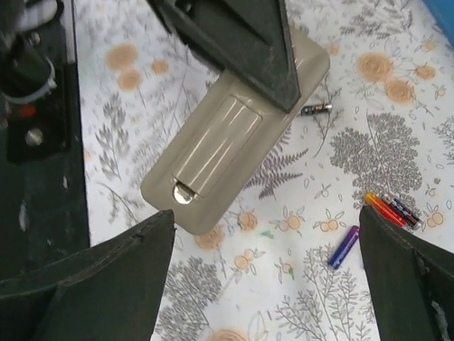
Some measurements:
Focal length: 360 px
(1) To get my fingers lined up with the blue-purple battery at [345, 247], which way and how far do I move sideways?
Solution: 68 millimeters right
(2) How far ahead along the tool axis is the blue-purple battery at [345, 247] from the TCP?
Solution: 70 millimeters
